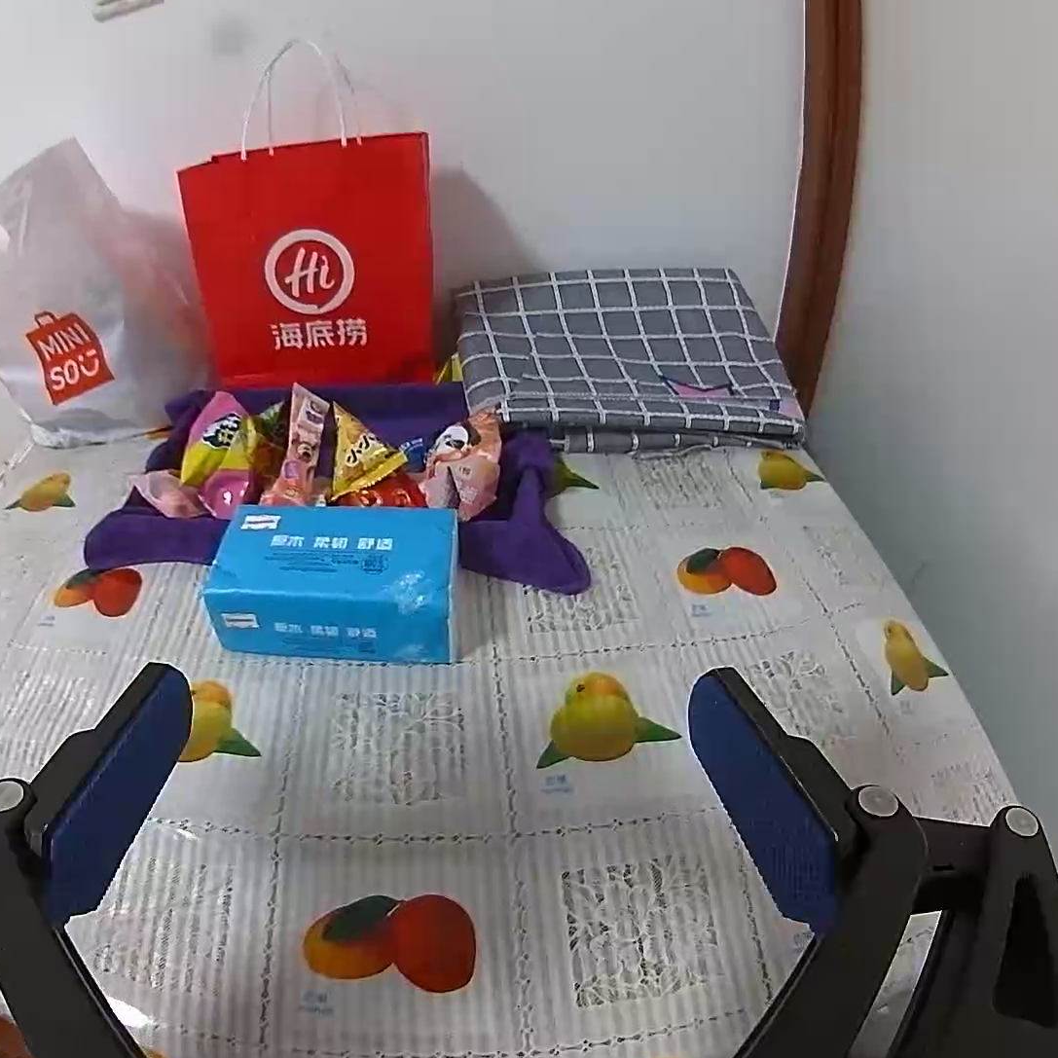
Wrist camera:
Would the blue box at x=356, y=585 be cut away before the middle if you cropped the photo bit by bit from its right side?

no

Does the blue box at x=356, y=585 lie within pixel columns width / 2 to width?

no

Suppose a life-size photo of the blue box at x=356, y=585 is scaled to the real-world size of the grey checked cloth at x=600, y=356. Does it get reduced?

no

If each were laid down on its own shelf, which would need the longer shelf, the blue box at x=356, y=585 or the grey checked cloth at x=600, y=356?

the grey checked cloth

